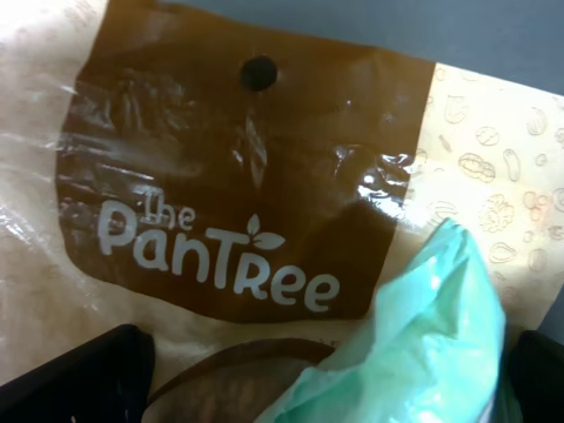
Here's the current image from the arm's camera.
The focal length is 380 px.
> Seen in this image, does the green packet seen at (x=413, y=369) lie right or left of the gripper?
right
> The green packet seen at (x=413, y=369) is the destination. Which way should the PanTree pouch seen at (x=216, y=166) be pushed: left or right?
right
> Picture the gripper moving 3.4 centimeters forward the way it points: would its fingertips end up past the PanTree pouch seen at (x=216, y=166)? Return a boolean.
true
> is the PanTree pouch seen at (x=216, y=166) down or up from the green packet seen at (x=413, y=369) in the frame
up
